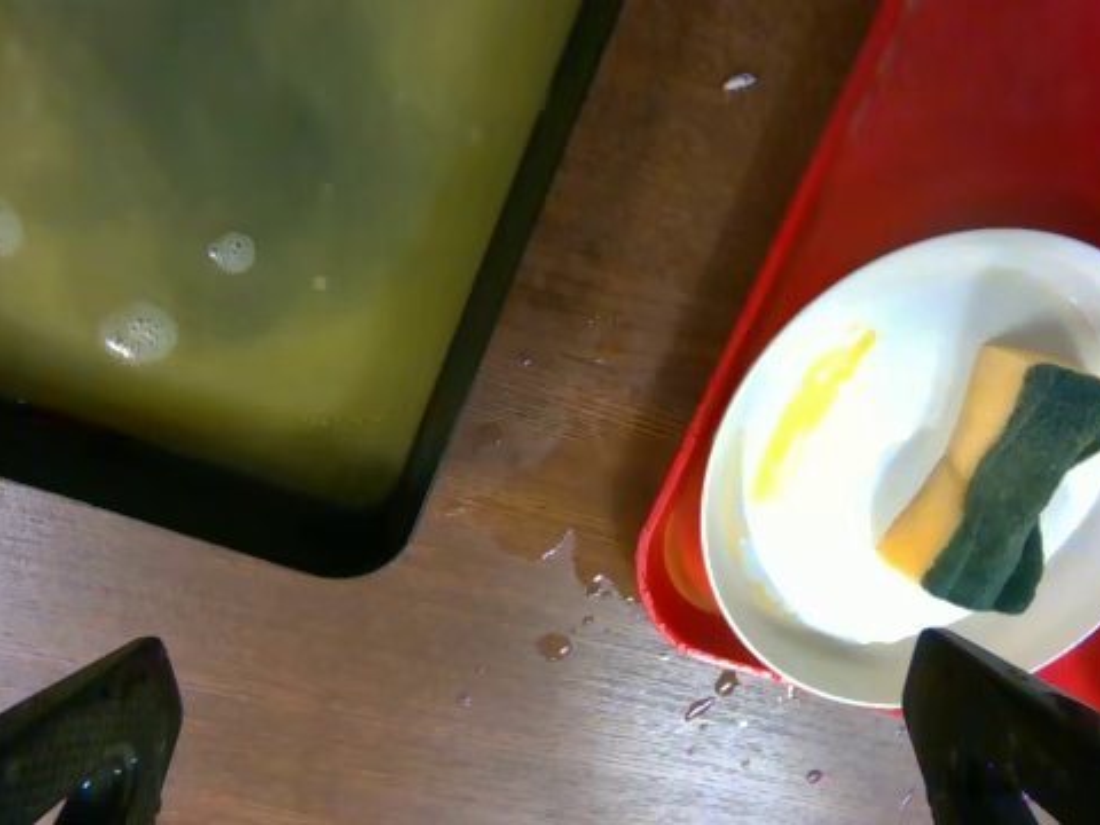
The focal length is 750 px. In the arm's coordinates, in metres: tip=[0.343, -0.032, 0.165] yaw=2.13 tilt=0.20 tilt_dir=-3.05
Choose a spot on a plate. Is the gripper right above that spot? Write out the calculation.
Plate: pixel (1016, 287)
Spot straight below the gripper: (501, 372)
Gap right in the image ≈ 0.185 m
Gap up in the image ≈ 0.030 m
Image right, in the arm's axes = (cos(yaw), sin(yaw)) = (cos(2.13), sin(2.13)) = (-0.531, 0.848)
Image up, in the arm's axes = (-sin(yaw), cos(yaw)) = (-0.848, -0.531)
Move = gap right × image right + gap up × image up = 0.185 × (-0.531, 0.848) + 0.030 × (-0.848, -0.531) = (-0.124, 0.141) m
Goal = tip + move = (0.343, -0.032) + (-0.124, 0.141) = (0.219, 0.109) m
Length of the move = √((-0.124)² + 0.141²) = 0.188 m
Lined up (within 0.02 m)? 0.188 ≥ 0.02, so no
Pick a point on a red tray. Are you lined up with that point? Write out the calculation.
Red tray: pixel (1020, 104)
Spot straight below the gripper: (501, 372)
Gap right in the image ≈ 0.175 m
Gap up in the image ≈ 0.092 m
Image right, in the arm's axes = (cos(yaw), sin(yaw)) = (cos(2.13), sin(2.13)) = (-0.531, 0.848)
Image up, in the arm's axes = (-sin(yaw), cos(yaw)) = (-0.848, -0.531)
Move = gap right × image right + gap up × image up = 0.175 × (-0.531, 0.848) + 0.092 × (-0.848, -0.531) = (-0.171, 0.100) m
Goal = tip + move = (0.343, -0.032) + (-0.171, 0.100) = (0.172, 0.068) m
Length of the move = √((-0.171)² + 0.100²) = 0.198 m
Lined up (within 0.02 m)? 0.198 ≥ 0.02, so no
